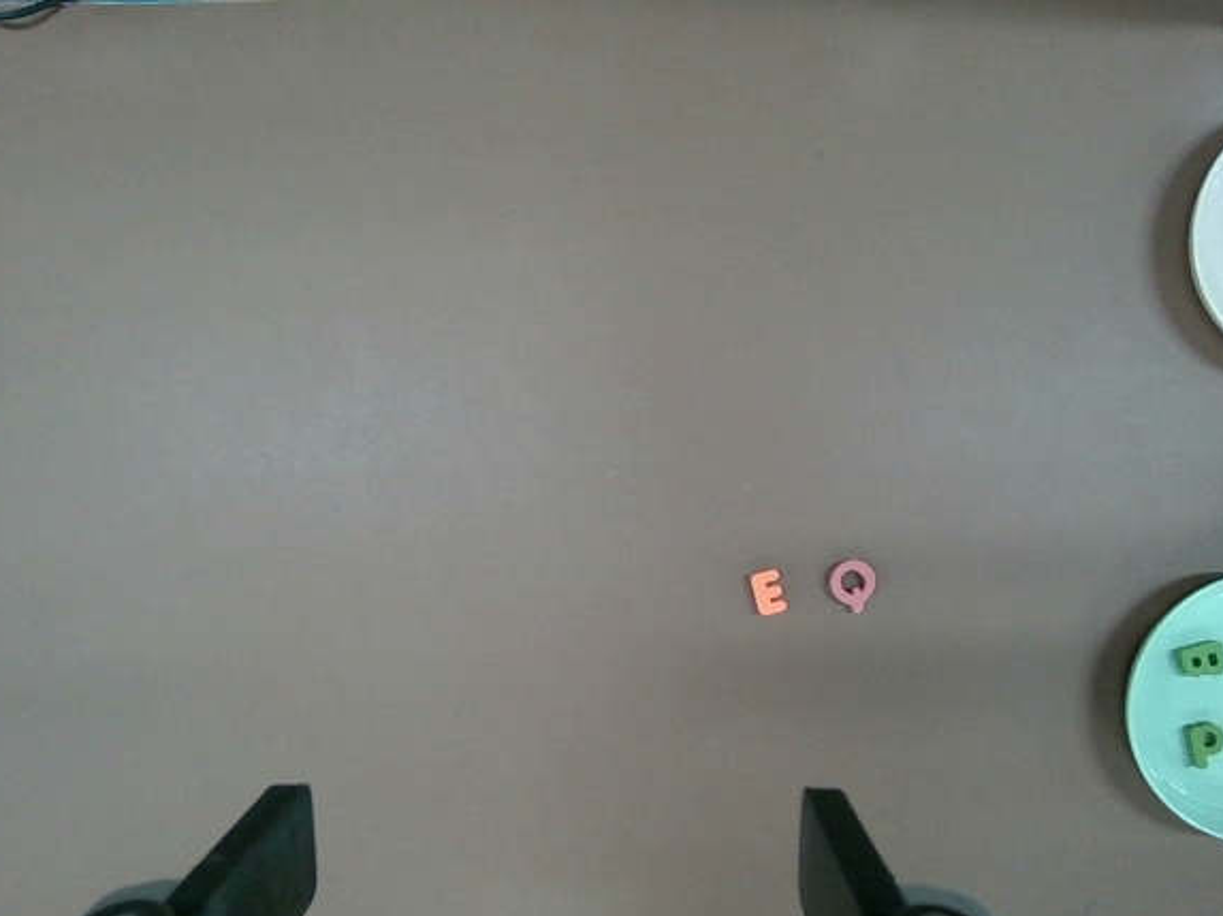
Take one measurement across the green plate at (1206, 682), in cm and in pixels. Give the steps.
Real size ~ 17.9 cm
Edges: (1205, 588), (1205, 831)
Size in the image = 831 - 588 = 243 px
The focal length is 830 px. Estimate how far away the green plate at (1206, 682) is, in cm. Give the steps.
Depth = focal length * real size / size in the image = 830 * 17.9 / 243 = 61.1 cm
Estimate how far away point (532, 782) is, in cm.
62.7
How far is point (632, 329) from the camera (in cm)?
61.0
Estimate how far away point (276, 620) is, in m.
0.624
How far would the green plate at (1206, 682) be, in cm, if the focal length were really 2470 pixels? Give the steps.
Depth = focal length * real size / size in the image = 2470 * 17.9 / 243 = 181.9 cm
